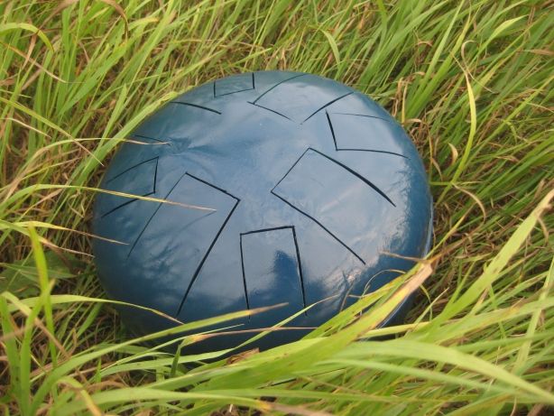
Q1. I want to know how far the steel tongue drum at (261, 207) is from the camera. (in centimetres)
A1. That's 72.3 cm.

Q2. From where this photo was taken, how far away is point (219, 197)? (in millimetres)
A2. 729 mm from the camera.

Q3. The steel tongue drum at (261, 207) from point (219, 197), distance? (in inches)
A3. The distance is about 1.5 in.

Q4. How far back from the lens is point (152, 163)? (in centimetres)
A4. Point (152, 163) sits about 77.7 cm away.

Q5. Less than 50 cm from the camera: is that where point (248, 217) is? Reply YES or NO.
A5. NO

